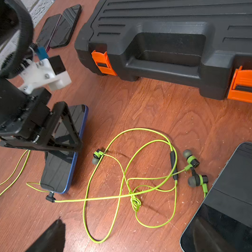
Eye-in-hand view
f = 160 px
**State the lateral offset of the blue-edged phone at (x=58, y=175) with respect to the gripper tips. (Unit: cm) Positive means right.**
-12.2

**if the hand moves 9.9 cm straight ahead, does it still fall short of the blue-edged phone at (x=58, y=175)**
Yes.

